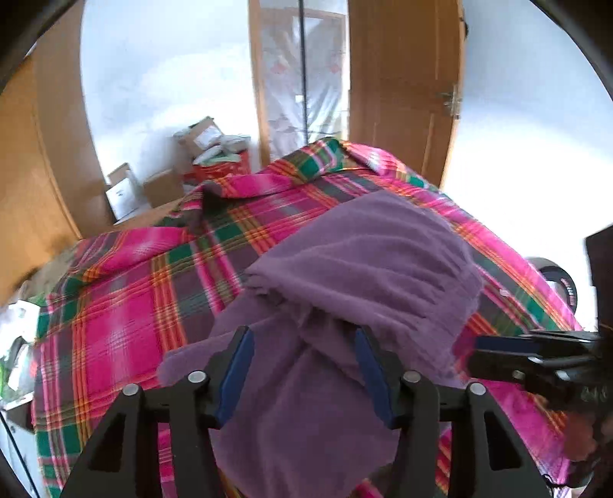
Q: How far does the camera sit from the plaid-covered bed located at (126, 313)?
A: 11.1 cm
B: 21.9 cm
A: B
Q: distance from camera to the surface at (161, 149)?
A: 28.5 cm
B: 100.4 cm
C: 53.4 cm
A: B
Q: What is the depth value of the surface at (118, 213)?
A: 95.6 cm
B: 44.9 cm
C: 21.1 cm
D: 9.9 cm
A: A
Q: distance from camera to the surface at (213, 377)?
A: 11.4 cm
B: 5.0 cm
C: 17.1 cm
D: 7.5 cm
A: D
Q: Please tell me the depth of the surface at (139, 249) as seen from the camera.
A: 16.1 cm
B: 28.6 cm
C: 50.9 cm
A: B
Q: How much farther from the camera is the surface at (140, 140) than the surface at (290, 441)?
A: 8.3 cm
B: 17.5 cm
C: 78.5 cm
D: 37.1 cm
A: C
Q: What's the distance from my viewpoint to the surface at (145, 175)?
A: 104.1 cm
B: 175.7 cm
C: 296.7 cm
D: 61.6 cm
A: A
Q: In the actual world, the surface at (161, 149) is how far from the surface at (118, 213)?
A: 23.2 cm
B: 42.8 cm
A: B
